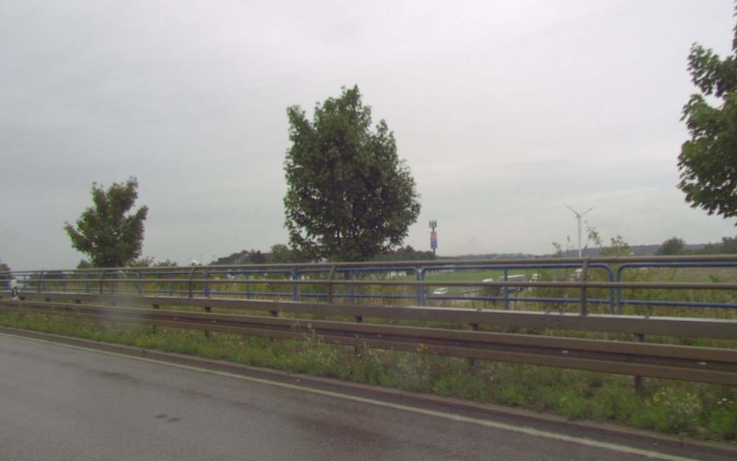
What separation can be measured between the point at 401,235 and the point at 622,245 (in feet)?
22.9

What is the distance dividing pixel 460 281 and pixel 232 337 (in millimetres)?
4666

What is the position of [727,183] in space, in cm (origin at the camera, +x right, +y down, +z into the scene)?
(630, -81, 1063)

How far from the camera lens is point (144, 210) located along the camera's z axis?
34.2 meters

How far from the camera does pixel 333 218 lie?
18.7 meters

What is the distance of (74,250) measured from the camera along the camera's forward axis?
111ft

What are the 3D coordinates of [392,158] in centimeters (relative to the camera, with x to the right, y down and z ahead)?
(76, -214, 1929)

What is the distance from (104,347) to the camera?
1212 cm

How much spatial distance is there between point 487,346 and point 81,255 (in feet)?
102

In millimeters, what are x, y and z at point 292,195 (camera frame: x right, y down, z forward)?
(-2367, -1050, 19865)

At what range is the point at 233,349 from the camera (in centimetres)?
985

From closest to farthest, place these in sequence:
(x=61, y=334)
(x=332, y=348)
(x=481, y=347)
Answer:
(x=481, y=347)
(x=332, y=348)
(x=61, y=334)

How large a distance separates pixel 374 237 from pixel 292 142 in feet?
11.9

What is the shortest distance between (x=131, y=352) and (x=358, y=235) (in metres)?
8.42

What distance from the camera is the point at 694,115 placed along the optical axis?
420 inches

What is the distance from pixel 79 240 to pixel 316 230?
19551 mm

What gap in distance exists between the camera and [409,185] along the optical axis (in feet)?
64.6

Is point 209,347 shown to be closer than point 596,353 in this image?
No

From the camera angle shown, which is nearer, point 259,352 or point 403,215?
point 259,352

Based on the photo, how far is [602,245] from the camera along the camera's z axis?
36.7 feet

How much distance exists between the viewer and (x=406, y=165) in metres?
18.8

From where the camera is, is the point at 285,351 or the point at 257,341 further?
the point at 257,341

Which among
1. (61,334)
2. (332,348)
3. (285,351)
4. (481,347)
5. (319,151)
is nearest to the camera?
(481,347)
